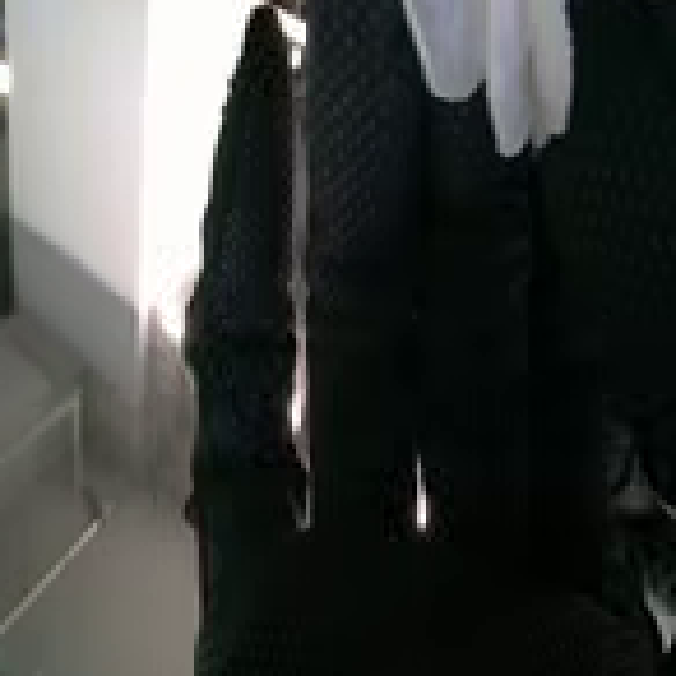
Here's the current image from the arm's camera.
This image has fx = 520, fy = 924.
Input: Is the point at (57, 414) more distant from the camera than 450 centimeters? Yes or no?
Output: no
